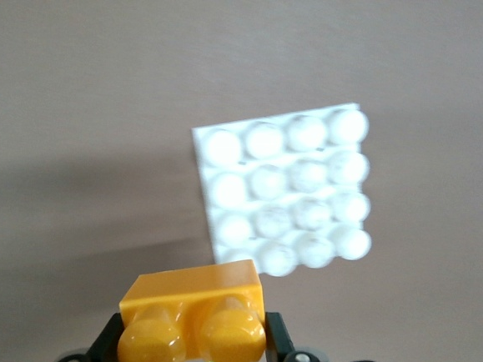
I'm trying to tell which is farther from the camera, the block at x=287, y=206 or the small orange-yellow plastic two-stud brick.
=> block
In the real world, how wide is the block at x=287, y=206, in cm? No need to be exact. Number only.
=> 12
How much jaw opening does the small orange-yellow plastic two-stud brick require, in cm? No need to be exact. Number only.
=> 6
